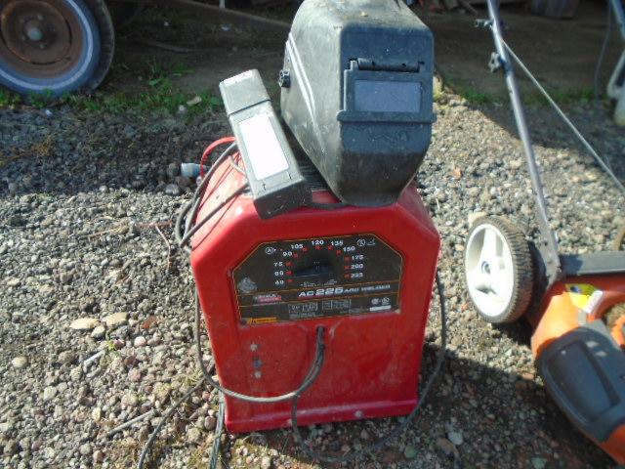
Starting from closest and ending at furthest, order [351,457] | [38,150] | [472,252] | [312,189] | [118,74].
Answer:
[312,189] → [351,457] → [472,252] → [38,150] → [118,74]

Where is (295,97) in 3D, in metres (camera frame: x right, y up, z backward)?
(-0.05, 0.41, -1.63)

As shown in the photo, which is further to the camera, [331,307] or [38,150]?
[38,150]

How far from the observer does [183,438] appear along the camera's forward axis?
2.07m

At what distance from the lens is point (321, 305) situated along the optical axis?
173 cm

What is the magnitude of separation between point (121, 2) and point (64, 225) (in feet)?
7.52

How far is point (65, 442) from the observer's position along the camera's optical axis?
205 cm

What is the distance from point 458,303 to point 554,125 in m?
1.99

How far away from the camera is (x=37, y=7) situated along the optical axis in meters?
3.69

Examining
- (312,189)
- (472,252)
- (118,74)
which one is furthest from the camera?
(118,74)

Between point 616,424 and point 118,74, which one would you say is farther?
point 118,74

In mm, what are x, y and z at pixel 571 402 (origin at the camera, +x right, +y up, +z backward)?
(901, -582, -1910)

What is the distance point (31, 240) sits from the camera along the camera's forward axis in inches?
112

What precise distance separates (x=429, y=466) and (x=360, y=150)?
1.29 metres

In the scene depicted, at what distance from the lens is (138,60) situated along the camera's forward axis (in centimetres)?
430

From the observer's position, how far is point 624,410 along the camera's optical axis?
176 cm

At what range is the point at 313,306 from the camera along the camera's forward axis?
1.72 metres

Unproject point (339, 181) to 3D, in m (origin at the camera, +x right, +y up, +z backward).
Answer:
(0.07, 0.14, -1.40)

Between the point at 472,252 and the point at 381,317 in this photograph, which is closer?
the point at 381,317

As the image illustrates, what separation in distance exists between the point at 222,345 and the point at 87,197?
5.68ft

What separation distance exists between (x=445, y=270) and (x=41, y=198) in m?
2.23

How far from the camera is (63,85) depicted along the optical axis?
3725 mm

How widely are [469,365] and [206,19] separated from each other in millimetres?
3973
